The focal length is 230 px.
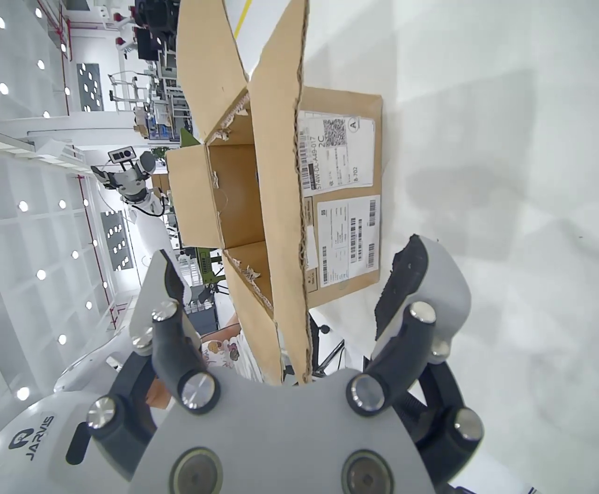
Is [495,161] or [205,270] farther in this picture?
[205,270]

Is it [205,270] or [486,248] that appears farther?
[205,270]

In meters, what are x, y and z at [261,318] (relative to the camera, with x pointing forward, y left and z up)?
(0.286, 0.041, -0.104)

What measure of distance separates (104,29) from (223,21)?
811.5 cm

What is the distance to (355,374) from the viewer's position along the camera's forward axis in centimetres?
6.3

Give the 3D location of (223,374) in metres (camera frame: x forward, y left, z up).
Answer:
(0.063, 0.020, -0.039)

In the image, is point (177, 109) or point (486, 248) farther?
point (177, 109)

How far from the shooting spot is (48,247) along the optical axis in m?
4.59

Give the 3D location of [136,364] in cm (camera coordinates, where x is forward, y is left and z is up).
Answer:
(7.4, 5.4, -4.4)

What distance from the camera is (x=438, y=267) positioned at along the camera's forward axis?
81 millimetres

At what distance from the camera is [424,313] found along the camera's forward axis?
0.232 feet

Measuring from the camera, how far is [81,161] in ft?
17.52

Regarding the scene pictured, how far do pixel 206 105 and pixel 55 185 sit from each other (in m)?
7.58

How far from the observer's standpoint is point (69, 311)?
4818mm

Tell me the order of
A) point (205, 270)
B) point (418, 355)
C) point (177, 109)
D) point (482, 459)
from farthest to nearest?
point (177, 109) > point (205, 270) > point (482, 459) > point (418, 355)

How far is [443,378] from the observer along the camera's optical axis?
0.07 meters

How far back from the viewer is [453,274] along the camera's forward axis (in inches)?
3.10

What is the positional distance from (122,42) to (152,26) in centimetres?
171.7

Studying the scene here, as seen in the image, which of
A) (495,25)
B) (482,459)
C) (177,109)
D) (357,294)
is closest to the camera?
(495,25)

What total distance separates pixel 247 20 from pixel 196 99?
261.0 cm

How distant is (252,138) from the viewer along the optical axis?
0.40m

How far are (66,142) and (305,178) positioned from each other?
6933 mm

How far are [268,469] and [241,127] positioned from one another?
0.34m
